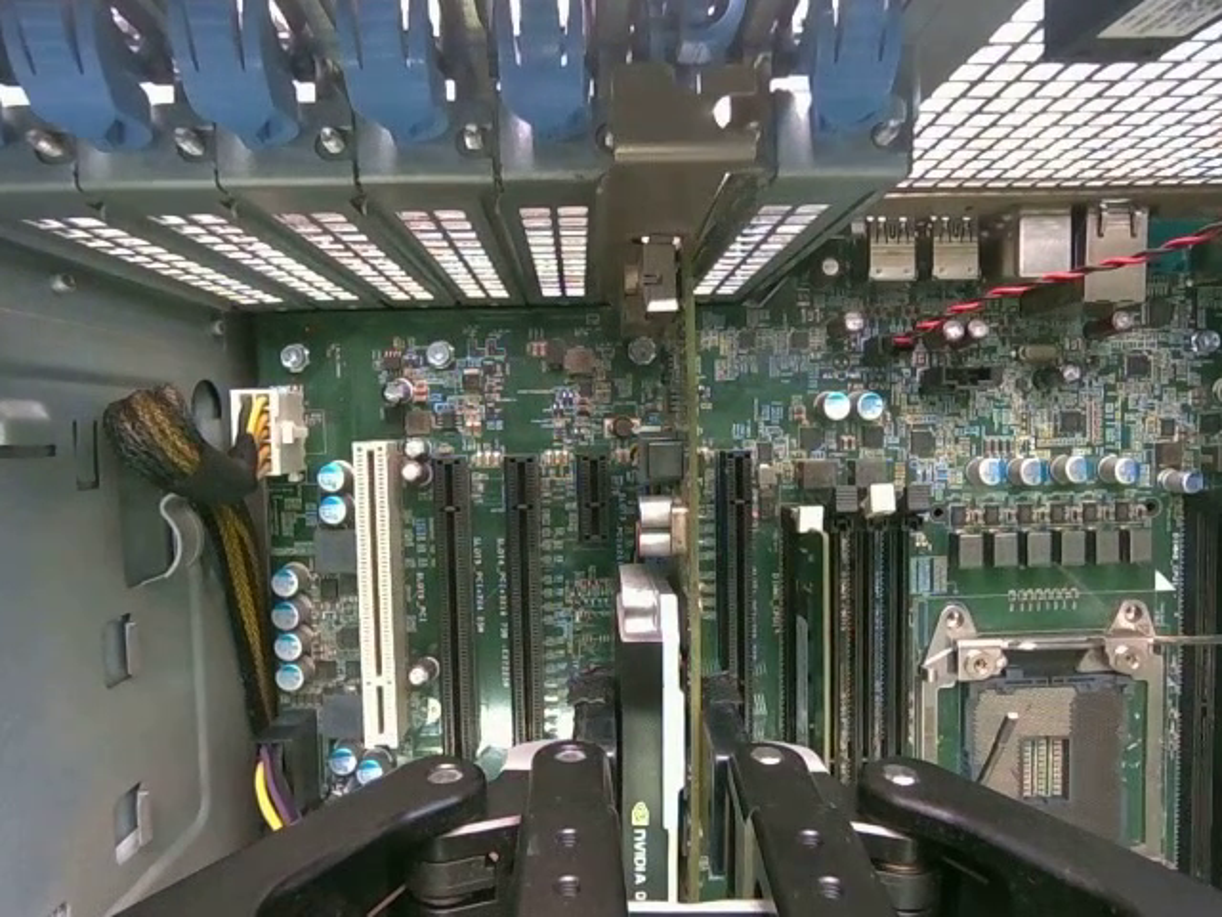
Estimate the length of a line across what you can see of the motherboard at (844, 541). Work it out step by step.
True size ≈ 27.7 cm
Edges: (268, 511), (1187, 559)
Size in the image = √((1187 - 268)² + (559 - 511)²) = 920 px
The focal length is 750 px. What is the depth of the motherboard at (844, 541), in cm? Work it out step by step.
Depth = focal length · true size / size in the image = 750 · 27.7 / 920 = 22.6 cm
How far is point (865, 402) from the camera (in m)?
0.219
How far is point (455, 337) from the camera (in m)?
0.218
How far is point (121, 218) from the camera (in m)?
0.122
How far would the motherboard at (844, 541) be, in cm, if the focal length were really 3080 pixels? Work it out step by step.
Depth = focal length · true size / size in the image = 3080 · 27.7 / 920 = 92.7 cm
